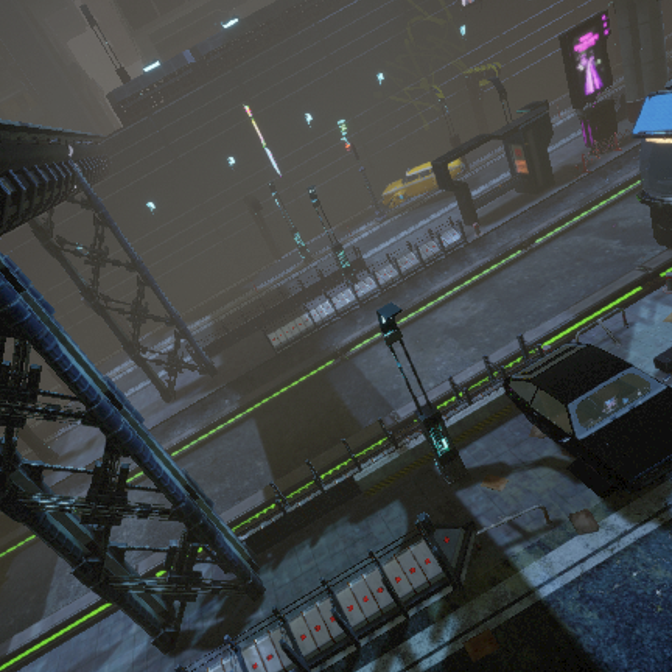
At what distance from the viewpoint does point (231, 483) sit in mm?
18735

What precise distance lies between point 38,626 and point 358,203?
31641 mm

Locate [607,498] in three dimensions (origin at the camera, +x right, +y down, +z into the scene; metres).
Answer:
(5.86, 3.56, 10.84)

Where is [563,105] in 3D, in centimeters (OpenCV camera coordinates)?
(1618, -1636, 3730)

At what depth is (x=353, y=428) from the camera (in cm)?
1835

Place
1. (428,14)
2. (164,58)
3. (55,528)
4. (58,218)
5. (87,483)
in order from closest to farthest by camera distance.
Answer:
(55,528) < (87,483) < (58,218) < (428,14) < (164,58)

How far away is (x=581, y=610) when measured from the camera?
918cm

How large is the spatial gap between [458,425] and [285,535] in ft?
18.8

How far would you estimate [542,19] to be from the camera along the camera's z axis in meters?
37.2

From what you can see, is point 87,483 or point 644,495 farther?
point 87,483

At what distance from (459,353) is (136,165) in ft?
81.1

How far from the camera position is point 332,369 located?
22.6 meters

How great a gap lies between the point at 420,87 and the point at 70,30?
42.8 meters

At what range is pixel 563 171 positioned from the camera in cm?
2706

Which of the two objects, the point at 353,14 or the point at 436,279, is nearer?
the point at 436,279

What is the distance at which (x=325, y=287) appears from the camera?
90.7 ft

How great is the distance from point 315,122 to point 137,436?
98.1 feet

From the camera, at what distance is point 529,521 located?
11108 mm

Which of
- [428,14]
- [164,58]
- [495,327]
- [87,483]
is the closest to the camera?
[495,327]

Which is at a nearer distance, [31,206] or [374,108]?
[31,206]

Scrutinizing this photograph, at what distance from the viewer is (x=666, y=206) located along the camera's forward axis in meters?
16.6

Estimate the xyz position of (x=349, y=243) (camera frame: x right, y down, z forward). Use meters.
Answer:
(0.77, -5.90, 32.78)

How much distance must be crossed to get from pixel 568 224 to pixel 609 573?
59.7ft
